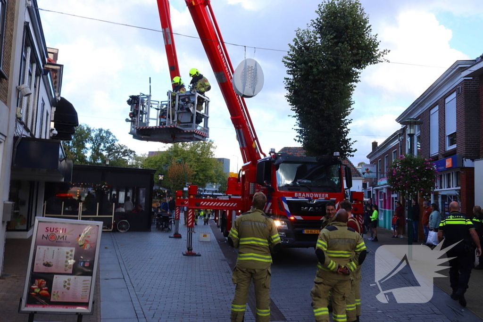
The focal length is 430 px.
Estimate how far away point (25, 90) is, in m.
9.289
